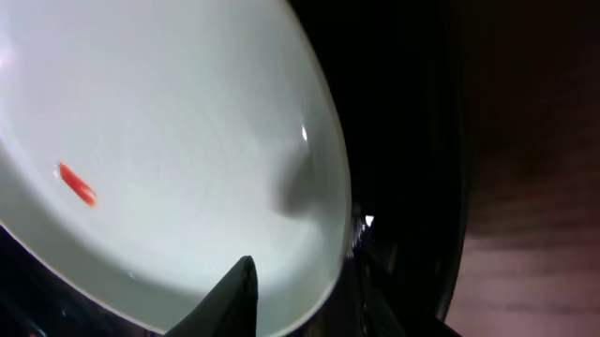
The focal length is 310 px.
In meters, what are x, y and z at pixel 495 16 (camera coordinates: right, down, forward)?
(0.050, -0.038, 0.075)

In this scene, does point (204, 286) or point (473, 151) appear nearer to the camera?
point (473, 151)

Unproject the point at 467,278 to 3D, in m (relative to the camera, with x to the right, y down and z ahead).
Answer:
(0.057, 0.037, 0.101)

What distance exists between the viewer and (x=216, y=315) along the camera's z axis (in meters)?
0.060

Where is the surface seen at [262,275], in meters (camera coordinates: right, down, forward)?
(-0.014, 0.044, 0.123)

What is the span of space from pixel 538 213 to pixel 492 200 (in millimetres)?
12

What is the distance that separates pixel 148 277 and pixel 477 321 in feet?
0.468

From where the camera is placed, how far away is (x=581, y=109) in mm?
75

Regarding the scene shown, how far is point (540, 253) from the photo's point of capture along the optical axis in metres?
0.090

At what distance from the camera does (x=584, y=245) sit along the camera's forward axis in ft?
0.276

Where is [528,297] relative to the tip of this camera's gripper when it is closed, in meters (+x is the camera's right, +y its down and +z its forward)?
(0.073, 0.006, 0.001)

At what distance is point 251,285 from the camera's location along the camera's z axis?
8.7cm

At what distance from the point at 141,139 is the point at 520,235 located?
0.138m

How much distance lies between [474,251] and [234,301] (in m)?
0.077

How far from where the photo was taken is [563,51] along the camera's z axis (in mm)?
73

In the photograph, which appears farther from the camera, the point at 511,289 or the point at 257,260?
the point at 257,260

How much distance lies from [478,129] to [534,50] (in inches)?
0.89

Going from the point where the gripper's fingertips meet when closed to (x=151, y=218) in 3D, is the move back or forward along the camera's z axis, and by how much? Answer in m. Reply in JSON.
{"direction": "forward", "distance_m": 0.044}

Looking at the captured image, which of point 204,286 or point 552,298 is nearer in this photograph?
point 552,298

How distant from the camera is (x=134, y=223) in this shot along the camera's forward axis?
0.470 feet

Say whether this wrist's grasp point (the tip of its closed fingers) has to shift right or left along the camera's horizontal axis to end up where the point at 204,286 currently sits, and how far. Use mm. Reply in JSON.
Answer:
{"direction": "left", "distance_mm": 42}

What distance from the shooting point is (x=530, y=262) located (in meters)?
0.092

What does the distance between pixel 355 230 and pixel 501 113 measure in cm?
5.4

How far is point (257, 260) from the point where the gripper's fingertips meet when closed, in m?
0.032

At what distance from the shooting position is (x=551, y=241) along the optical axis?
0.087 meters
